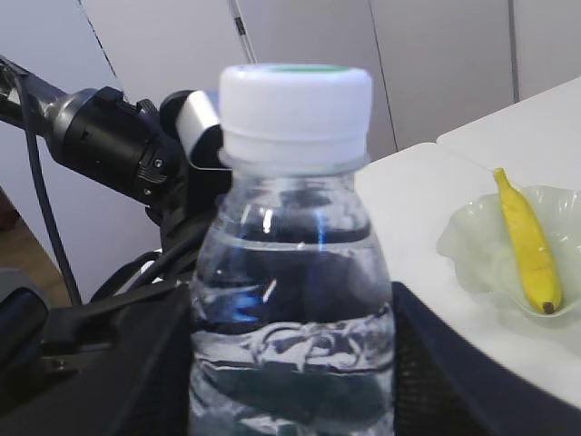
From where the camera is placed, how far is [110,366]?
79 millimetres

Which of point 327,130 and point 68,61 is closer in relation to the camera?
point 327,130

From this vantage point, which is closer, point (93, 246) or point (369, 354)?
point (369, 354)

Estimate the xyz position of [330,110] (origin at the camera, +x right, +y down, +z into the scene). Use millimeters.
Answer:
(7, -18, 87)

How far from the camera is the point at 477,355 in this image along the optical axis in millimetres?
82

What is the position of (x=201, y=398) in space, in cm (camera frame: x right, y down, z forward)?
(-2.0, 4.3, 9.7)

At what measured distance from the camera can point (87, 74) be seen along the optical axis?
136.5 cm

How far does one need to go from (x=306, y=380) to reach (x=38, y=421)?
0.164 feet

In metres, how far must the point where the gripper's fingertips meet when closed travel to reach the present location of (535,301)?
0.43

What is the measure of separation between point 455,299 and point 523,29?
1365 millimetres

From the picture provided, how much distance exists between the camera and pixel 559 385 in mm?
421

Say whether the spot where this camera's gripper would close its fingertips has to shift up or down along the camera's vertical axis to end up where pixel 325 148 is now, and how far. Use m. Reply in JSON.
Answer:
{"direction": "up", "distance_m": 0.036}

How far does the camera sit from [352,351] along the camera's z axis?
95 mm

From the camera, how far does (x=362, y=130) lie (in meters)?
0.09

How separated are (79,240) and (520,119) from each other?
136.2 centimetres

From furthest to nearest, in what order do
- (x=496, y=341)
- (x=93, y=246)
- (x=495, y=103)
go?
(x=495, y=103)
(x=93, y=246)
(x=496, y=341)

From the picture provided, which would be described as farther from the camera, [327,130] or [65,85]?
[65,85]

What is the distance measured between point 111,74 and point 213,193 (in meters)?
1.24

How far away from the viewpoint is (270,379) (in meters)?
0.09

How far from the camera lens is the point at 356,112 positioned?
8.9cm

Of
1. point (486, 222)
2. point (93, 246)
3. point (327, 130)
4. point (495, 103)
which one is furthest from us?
point (495, 103)

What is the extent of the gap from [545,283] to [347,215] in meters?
0.46

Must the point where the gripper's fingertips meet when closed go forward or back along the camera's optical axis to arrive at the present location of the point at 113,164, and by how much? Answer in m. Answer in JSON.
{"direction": "forward", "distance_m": 0.224}

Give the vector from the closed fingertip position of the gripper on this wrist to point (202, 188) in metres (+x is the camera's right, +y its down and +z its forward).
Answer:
(-0.062, -0.034, 0.191)

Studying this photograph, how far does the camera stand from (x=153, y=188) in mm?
344

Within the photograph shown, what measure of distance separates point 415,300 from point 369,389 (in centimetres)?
2.2

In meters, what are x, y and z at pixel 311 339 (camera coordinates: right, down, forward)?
(0.004, 0.029, 0.094)
